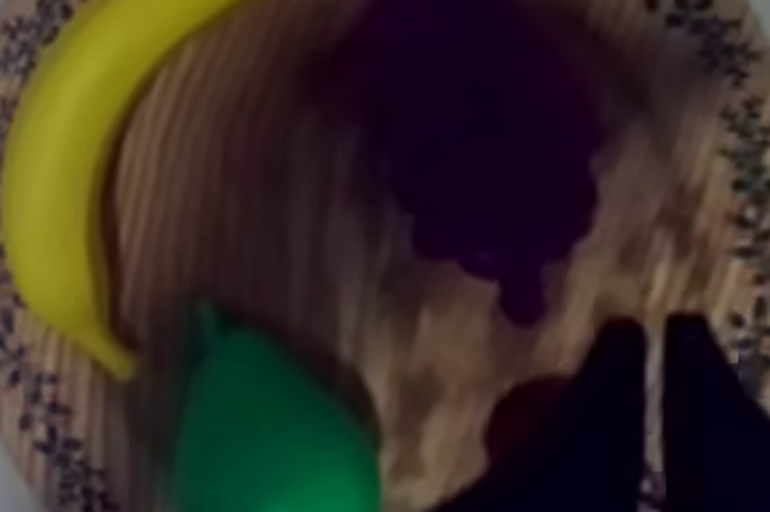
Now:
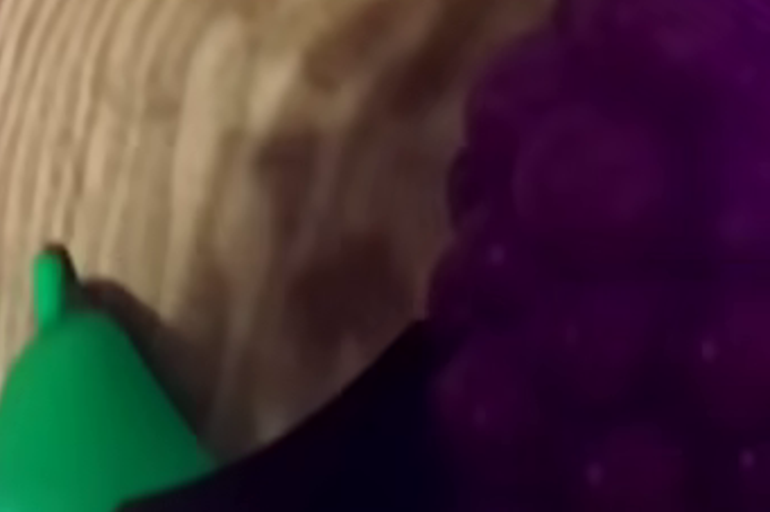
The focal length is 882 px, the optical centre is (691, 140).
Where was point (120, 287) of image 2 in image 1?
[260, 310]
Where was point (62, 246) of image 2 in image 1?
[212, 291]
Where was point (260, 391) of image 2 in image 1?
[367, 364]
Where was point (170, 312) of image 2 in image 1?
[297, 319]
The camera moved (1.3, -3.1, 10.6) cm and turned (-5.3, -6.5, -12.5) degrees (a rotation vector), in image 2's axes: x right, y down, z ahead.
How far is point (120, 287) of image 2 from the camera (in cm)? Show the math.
Same point in image 1: (260, 310)
Lens distortion: too large to triangulate
Depth ≈ 16.5 cm
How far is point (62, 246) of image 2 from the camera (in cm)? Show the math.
Same point in image 1: (212, 291)
Lens distortion: too large to triangulate
Depth ≈ 16.0 cm
